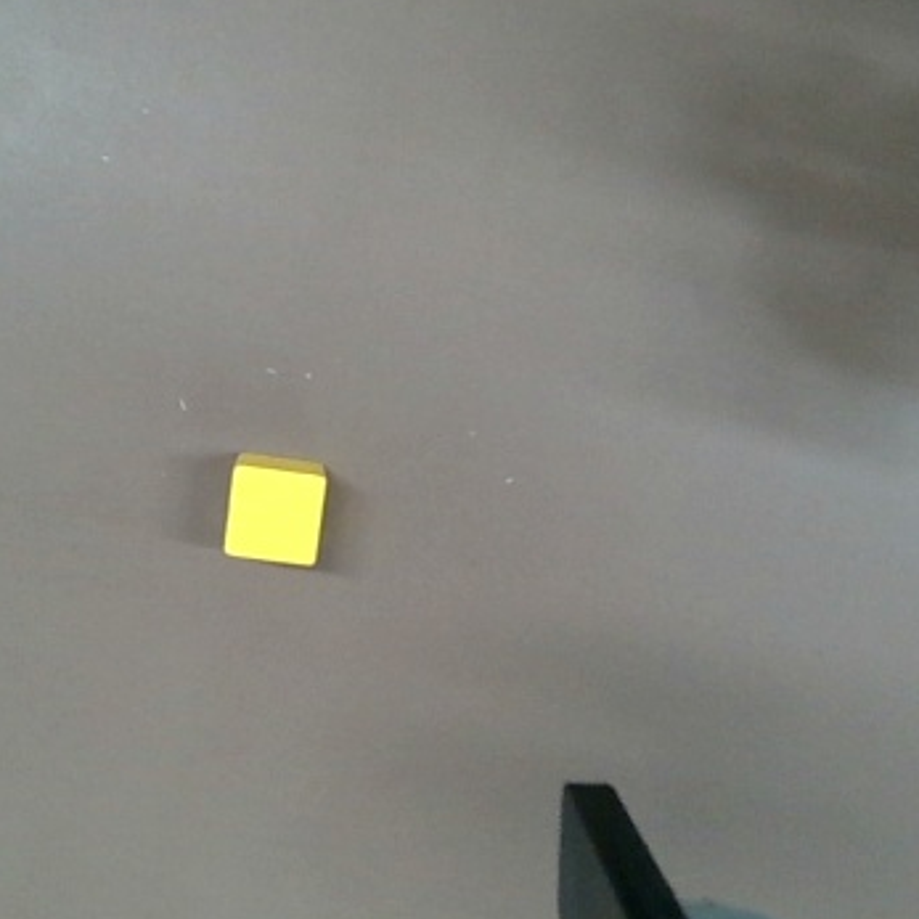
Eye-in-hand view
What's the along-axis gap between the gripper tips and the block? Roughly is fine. around 15 inches
